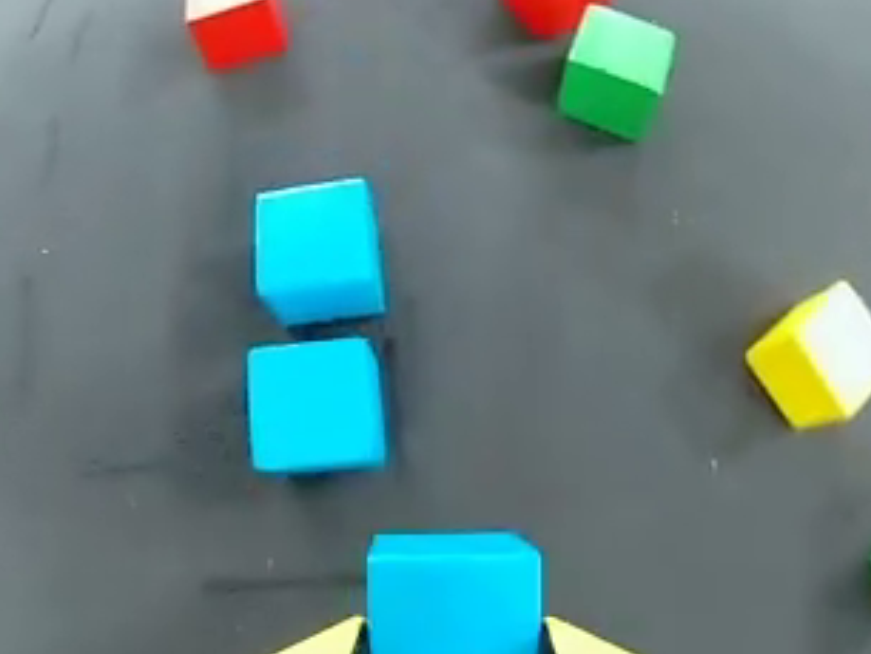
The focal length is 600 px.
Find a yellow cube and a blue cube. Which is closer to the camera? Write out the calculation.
Yellow cube: at (826, 356), depth ≈ 14.4 cm
Blue cube: at (454, 598), depth ≈ 10.2 cm
Depths: 10.2 < 14.4
Answer: blue cube
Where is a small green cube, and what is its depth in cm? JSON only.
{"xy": [616, 66], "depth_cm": 15.8}
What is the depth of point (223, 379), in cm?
17.2
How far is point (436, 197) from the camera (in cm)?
18.2
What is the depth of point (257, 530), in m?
0.165
